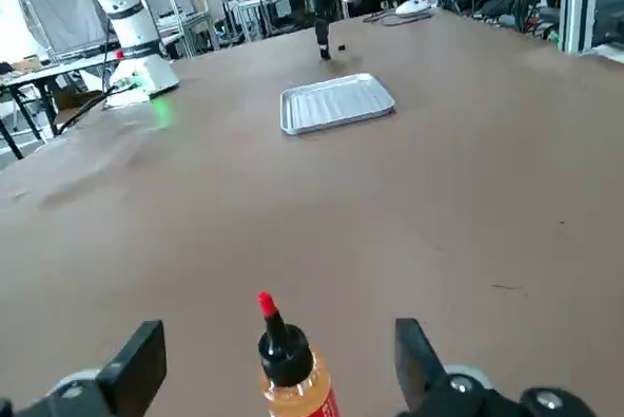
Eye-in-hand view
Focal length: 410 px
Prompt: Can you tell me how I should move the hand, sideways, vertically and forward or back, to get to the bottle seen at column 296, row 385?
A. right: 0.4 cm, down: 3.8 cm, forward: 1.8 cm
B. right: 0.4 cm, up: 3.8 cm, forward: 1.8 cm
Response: A

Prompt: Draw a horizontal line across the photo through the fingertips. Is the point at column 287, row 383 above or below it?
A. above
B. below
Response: B

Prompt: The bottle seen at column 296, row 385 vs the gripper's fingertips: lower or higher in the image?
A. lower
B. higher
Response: A

